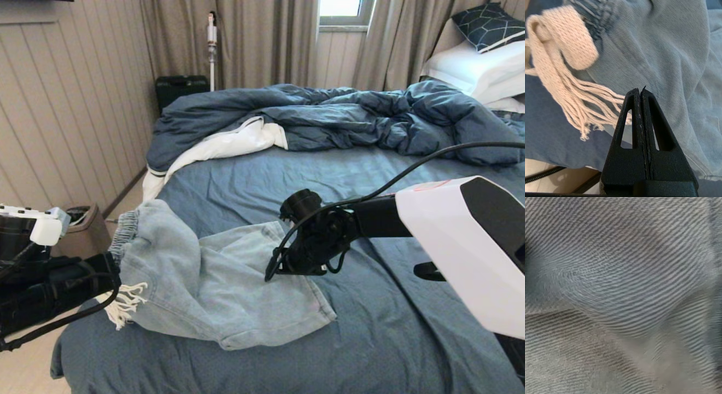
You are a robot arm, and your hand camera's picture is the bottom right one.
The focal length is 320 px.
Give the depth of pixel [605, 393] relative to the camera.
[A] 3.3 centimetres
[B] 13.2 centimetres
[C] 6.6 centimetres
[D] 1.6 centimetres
[B] 13.2 centimetres
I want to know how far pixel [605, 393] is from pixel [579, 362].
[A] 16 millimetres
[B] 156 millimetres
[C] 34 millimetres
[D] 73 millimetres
[A] 16 millimetres
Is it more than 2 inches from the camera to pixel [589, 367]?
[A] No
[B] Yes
[B] Yes
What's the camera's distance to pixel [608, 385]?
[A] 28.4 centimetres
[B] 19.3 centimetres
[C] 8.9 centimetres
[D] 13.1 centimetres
[D] 13.1 centimetres
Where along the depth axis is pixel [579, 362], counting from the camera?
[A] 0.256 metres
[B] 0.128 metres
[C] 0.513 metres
[B] 0.128 metres
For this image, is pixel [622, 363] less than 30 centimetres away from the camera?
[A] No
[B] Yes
[B] Yes
